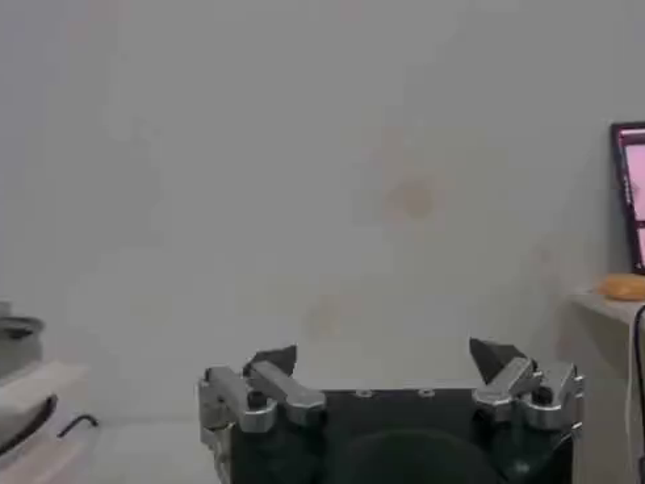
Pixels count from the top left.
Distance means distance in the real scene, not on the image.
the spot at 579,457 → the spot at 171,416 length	658 millimeters.
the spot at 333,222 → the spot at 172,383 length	355 millimeters.
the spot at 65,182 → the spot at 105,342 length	252 millimeters.
